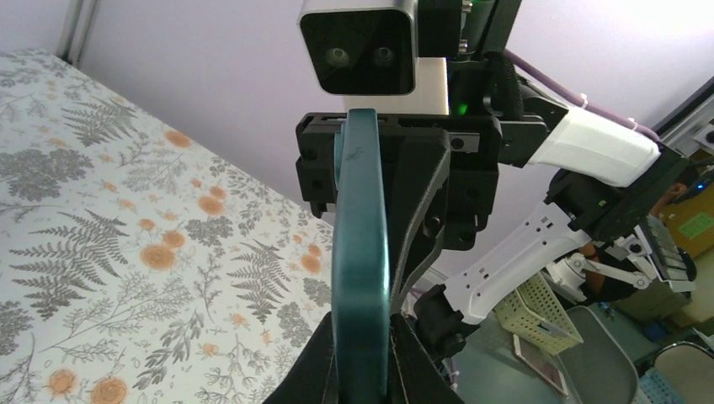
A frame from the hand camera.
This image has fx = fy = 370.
Q1. Estimate the camera's range to pixel (690, 350). Tell me briefly.
A1. The depth is 133.1 cm.

Q2. Calculate the distance from pixel (684, 385) to pixel (324, 198). Tell me briefly.
A2. Approximately 172.6 cm.

Q3. Pixel (684, 385) vs pixel (314, 369): how much deeper into the scene is the first? Tell me briefly.
A3. Something like 121.9 cm.

Q4. Where along the depth axis is pixel (324, 198), counting from the camera? Tell me briefly.
A4. Maybe 19.9 cm.

Q5. Is pixel (551, 268) in front of pixel (103, 272), as seen from the camera? (Y/N)
A5. N

Q6. Tell me the distance from the camera to pixel (174, 310). Tell me briefly.
A6. The depth is 43.1 cm.

